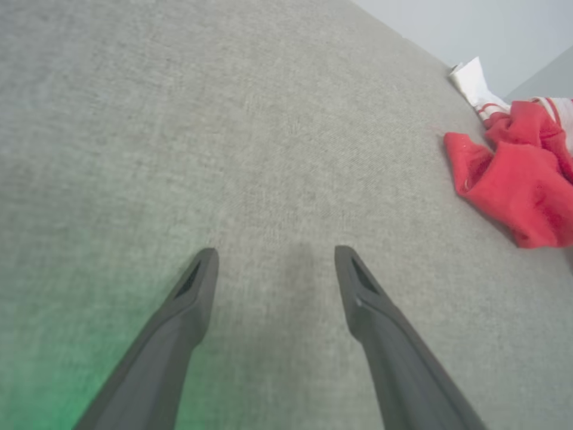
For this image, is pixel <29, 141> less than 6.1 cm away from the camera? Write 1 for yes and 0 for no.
0
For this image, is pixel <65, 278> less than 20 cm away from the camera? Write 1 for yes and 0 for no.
1
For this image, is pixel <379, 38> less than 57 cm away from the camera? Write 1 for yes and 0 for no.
1
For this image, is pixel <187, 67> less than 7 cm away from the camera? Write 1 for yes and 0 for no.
0
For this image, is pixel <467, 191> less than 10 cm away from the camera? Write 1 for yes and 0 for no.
0
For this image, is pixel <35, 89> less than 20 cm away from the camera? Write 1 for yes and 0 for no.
1
